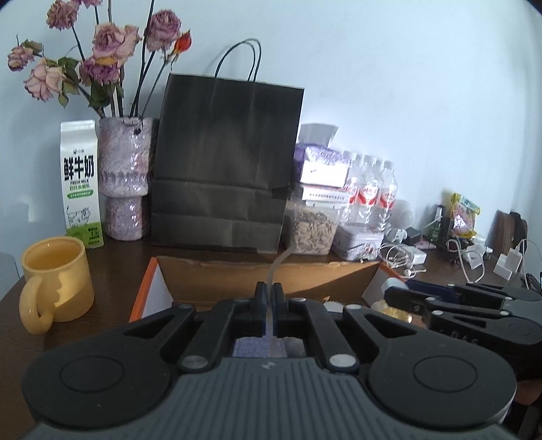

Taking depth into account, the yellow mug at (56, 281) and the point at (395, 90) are 31.3 inches apart.
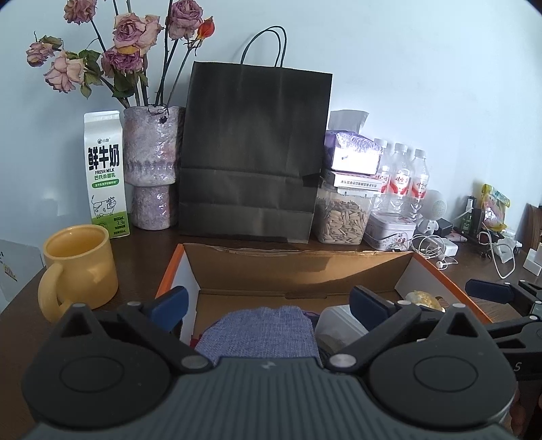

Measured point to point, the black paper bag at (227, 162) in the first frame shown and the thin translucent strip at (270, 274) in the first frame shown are 9.2 inches apart.
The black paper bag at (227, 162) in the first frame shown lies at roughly 17.5 inches from the camera.
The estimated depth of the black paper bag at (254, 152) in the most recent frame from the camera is 17.2 inches.
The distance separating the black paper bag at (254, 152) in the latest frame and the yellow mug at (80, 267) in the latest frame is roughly 13.2 inches.
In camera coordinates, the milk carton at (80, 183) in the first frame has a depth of 13.5 inches.
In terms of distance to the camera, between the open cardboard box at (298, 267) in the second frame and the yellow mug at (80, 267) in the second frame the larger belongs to the open cardboard box.
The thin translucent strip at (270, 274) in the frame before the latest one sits 12.1 inches from the camera.
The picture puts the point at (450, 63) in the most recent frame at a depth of 18.3 inches.
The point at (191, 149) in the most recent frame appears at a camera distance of 16.7 inches.
